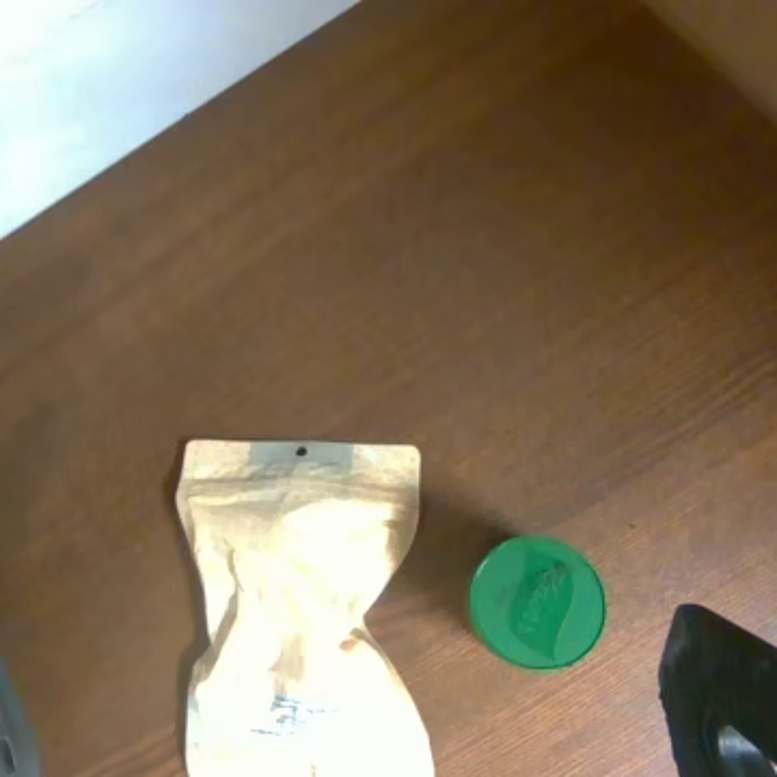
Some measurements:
<question>Is the green-lidded round jar at column 538, row 601's width bigger than 2 inches?
A) No B) Yes</question>
<answer>B</answer>
<question>Determine the distance from the green-lidded round jar at column 538, row 601 to the crumpled beige paper pouch at column 301, row 605.
A) 9 inches B) 5 inches</question>
<answer>B</answer>
